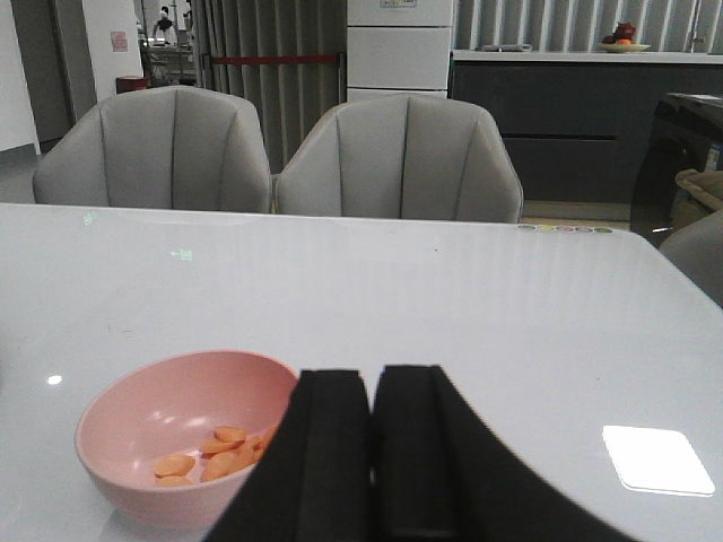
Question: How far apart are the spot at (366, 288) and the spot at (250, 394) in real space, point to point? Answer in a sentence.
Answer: The segment joining the spot at (366, 288) and the spot at (250, 394) has a length of 0.268 m.

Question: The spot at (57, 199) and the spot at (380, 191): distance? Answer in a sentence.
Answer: The 3D distance between the spot at (57, 199) and the spot at (380, 191) comes to 0.658 m.

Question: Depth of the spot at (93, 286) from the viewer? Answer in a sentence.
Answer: In this image, the depth of the spot at (93, 286) is roughly 0.646 m.

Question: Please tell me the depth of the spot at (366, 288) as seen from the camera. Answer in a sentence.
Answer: In camera coordinates, the spot at (366, 288) has a depth of 0.645 m.

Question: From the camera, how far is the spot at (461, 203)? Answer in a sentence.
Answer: From the lens, the spot at (461, 203) is about 1.109 m away.

